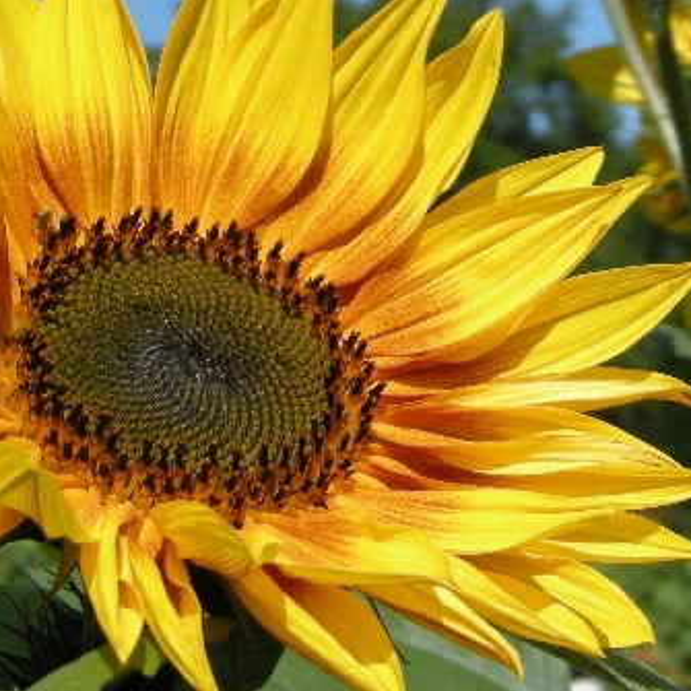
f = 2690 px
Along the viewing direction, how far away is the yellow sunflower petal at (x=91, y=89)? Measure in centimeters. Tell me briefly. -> Looks like 43.9 cm.
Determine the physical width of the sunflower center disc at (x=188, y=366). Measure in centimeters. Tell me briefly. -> Maybe 5.9 cm.
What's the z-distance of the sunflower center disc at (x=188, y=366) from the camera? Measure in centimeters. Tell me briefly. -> 44.1 cm from the camera.
